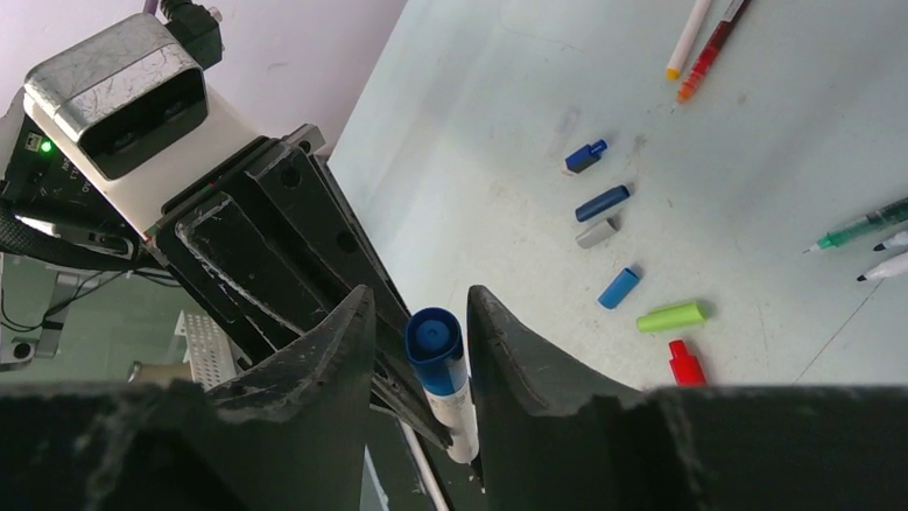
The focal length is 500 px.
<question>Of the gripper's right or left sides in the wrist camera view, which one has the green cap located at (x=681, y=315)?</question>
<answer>right</answer>
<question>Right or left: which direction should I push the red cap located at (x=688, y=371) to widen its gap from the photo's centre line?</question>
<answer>right</answer>
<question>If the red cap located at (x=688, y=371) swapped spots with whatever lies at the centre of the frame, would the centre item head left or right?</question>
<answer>right</answer>
